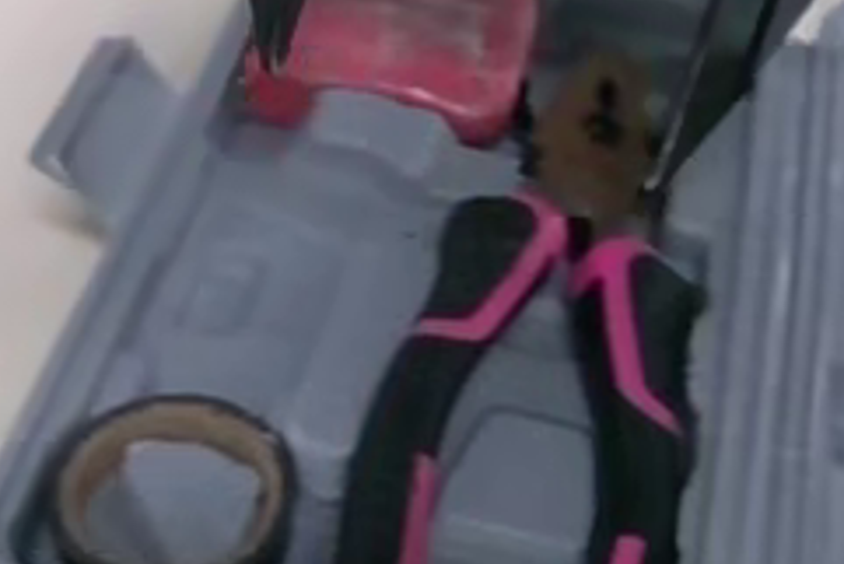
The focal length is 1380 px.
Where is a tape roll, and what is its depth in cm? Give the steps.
Pixel: (173, 418)
Opposite edges: (54, 499), (292, 499)
Apparent size = 292 - 54 = 238 px
Actual size ≈ 4.1 cm
Depth = focal length * actual size / apparent size = 1380 * 4.1 / 238 = 23.8 cm
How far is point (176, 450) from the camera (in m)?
0.25
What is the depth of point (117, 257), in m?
0.26
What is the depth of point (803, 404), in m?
0.25
